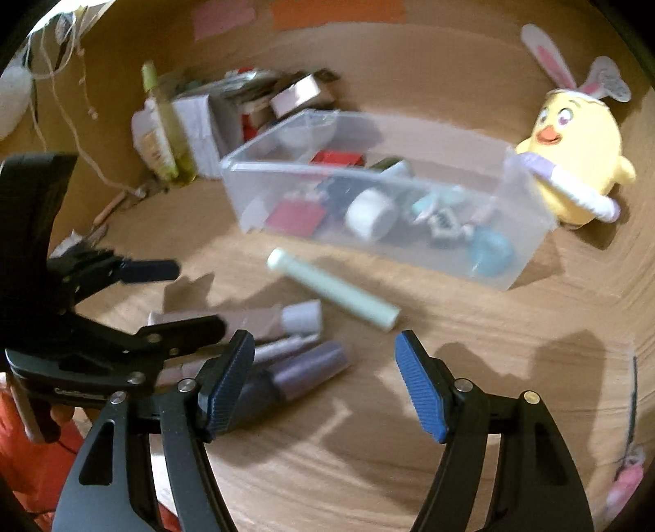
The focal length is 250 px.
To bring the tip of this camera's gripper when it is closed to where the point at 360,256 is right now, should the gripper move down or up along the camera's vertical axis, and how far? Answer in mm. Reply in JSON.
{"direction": "up", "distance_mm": 49}

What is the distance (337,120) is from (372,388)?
287 mm

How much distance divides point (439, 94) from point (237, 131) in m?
0.305

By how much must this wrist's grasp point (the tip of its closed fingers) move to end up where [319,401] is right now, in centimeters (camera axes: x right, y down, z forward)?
(-0.3, 3.9, 0.4)

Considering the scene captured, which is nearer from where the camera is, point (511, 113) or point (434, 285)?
point (434, 285)

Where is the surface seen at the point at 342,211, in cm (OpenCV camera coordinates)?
(1.5, -4.4, 18.3)

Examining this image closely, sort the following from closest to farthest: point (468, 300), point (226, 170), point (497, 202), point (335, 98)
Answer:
point (497, 202) → point (468, 300) → point (226, 170) → point (335, 98)

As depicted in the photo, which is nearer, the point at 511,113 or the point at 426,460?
the point at 426,460

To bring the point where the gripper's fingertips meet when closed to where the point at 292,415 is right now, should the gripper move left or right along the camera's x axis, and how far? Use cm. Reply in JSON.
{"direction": "left", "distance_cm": 1.9}

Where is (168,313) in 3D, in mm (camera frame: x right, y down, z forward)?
(-128, 35, 179)

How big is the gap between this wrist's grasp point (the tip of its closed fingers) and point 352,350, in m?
0.032

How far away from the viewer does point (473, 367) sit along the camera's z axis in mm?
133

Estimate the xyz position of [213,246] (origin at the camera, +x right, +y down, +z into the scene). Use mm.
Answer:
(-109, -25, 235)

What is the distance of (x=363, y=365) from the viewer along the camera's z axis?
14.6cm

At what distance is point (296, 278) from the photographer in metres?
0.187

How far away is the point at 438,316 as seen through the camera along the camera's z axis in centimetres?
16.1

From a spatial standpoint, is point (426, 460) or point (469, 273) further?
point (469, 273)

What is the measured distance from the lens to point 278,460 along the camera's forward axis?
0.110m

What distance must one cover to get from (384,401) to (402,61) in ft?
1.344

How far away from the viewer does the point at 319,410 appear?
0.129m

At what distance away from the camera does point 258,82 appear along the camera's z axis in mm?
267

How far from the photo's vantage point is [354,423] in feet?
0.399

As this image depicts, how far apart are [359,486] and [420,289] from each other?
14.0 centimetres

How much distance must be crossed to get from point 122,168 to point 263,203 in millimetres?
380

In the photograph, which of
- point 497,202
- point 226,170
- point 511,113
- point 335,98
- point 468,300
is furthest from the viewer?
point 335,98

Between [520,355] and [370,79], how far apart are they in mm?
396

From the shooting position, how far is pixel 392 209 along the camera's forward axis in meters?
0.163
